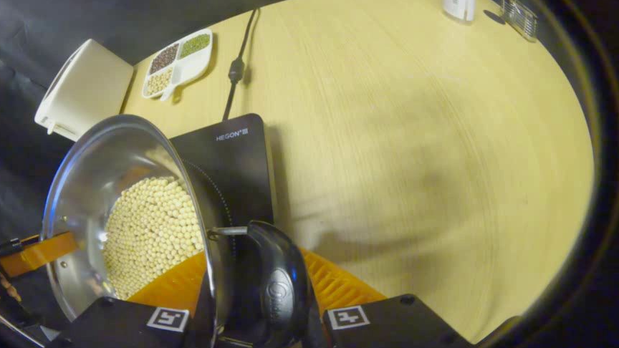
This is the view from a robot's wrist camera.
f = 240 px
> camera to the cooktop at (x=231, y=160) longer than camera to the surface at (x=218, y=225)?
Yes
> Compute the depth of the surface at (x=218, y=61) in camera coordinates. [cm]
29.4 centimeters, roughly.
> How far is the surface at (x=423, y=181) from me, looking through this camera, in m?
Maybe 0.197 meters.
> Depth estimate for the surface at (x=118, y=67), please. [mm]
Maybe 308 millimeters.
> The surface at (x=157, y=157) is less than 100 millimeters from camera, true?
No
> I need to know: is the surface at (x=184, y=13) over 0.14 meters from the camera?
Yes
